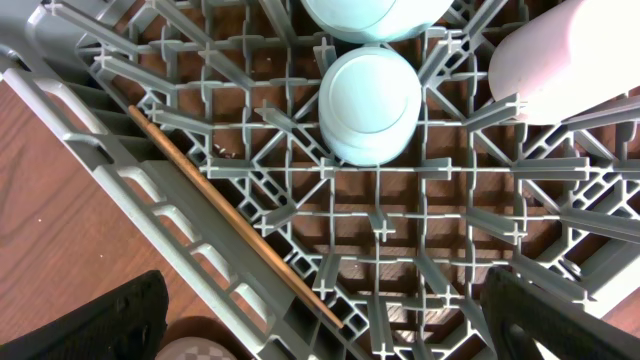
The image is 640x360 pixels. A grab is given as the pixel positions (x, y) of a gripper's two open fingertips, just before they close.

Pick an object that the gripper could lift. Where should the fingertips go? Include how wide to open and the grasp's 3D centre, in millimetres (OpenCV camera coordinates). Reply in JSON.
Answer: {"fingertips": [[359, 231], [404, 213]], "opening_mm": 34, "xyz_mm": [46, 31, 227]}

